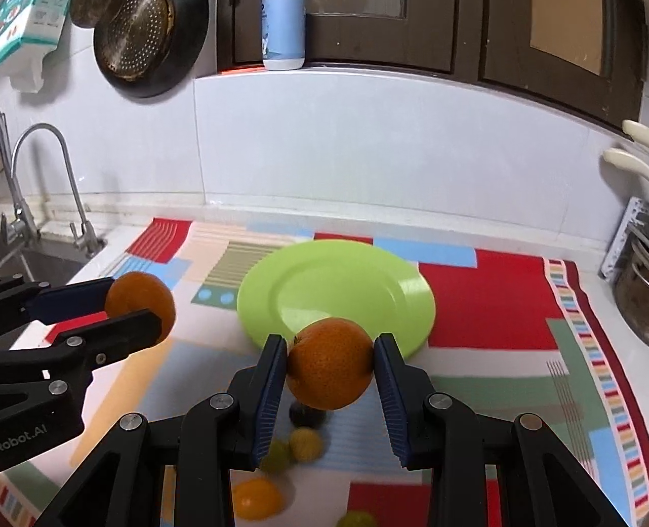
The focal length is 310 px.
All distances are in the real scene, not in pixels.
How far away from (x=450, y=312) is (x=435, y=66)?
34.7 centimetres

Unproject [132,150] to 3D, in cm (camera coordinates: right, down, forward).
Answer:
(-33.4, -19.4, 44.2)

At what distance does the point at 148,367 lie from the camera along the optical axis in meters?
0.268

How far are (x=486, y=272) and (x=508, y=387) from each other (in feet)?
0.625

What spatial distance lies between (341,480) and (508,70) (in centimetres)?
54.3

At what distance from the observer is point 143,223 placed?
0.502 metres

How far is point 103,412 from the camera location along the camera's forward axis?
0.709 feet

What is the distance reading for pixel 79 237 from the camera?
1.382ft

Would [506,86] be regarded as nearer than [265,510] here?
No

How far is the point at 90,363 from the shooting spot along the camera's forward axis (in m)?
0.086

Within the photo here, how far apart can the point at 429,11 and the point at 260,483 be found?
56.4cm

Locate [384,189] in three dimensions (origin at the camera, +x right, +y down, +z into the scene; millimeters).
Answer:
(85, -104, 427)

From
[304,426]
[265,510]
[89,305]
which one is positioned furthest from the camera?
[304,426]

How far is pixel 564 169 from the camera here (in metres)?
0.349

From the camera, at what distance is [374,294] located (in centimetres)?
36.4

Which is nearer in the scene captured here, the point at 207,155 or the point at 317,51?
the point at 317,51

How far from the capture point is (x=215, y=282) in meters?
0.383

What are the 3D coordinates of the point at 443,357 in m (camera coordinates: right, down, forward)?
(0.121, 0.097, 0.293)

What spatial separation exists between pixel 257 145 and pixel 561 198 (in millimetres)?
470

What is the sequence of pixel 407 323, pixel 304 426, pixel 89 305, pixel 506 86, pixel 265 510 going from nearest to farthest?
pixel 89 305 < pixel 265 510 < pixel 304 426 < pixel 407 323 < pixel 506 86

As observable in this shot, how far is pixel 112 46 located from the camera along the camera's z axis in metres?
0.294

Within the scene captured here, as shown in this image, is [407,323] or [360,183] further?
[360,183]

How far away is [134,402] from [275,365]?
0.753ft
